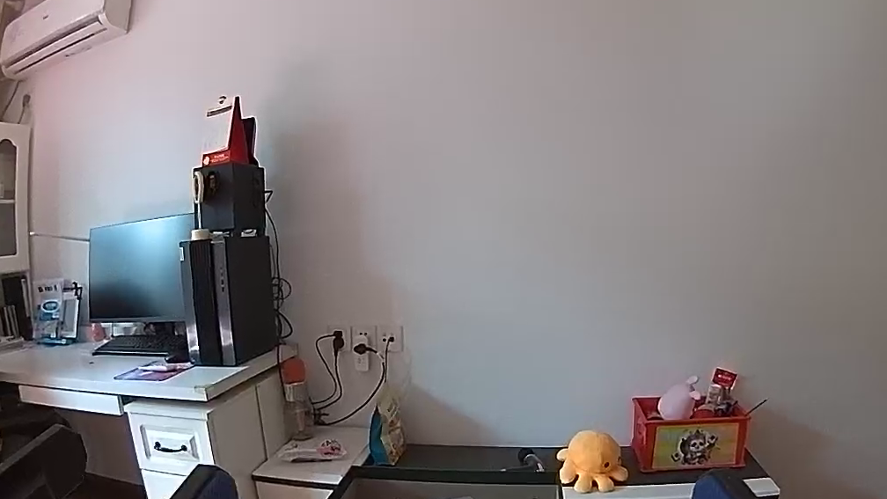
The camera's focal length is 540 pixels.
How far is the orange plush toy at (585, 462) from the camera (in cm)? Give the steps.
Real size ≈ 15.9 cm
Edge pixels: (562, 465), (620, 458)
Size in pixels = sqrt((620 - 562)^2 + (465 - 458)^2) = 58 px
Depth = focal length * real size / size in pixels = 540 * 15.9 / 58 = 148.0 cm
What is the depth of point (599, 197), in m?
1.60
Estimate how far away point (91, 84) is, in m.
1.81
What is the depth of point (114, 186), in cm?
183.8
